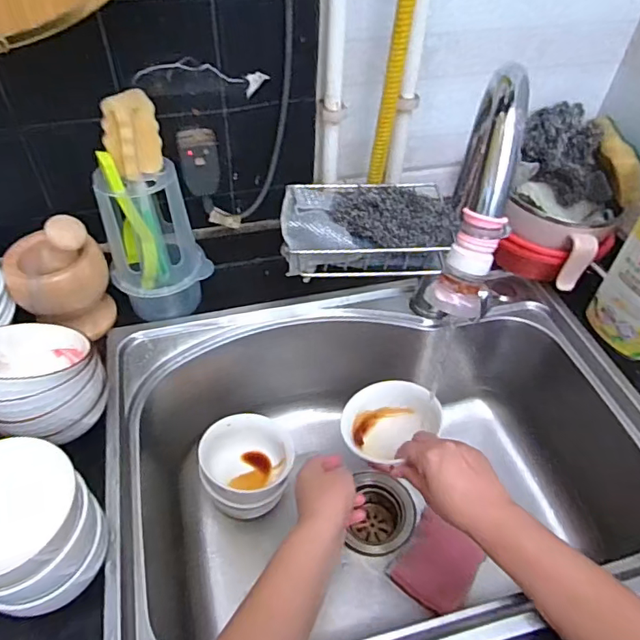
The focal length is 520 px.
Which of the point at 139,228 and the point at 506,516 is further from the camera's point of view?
the point at 139,228

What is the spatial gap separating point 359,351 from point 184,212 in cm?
31.4

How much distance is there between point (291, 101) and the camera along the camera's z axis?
592mm

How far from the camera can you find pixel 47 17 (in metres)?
0.383

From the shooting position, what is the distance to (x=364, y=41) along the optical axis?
1.894 ft

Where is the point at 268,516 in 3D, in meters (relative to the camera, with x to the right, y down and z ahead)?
(-0.069, 0.260, 0.680)

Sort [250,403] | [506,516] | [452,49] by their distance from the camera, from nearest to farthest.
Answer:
[506,516] → [452,49] → [250,403]

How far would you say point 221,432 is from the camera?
663 mm

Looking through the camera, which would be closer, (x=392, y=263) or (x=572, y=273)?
(x=392, y=263)

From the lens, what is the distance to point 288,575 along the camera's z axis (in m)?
0.394

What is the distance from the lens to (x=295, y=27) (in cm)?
54.2

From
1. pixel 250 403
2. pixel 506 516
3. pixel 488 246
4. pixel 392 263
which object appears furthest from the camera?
pixel 250 403

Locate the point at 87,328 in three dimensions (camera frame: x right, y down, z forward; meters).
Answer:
(-0.282, 0.010, 0.618)

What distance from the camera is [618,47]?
2.201 feet

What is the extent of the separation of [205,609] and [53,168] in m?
0.535

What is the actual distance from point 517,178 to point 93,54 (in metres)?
0.517

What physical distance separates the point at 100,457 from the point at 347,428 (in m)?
0.265

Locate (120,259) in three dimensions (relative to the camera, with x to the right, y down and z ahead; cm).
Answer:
(-23.0, -7.0, 58.7)

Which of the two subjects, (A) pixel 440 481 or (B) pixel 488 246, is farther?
(A) pixel 440 481

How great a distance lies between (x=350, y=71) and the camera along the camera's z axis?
0.599 m

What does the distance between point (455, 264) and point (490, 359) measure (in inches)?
15.82

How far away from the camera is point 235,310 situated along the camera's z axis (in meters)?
0.700

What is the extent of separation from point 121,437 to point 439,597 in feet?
1.325
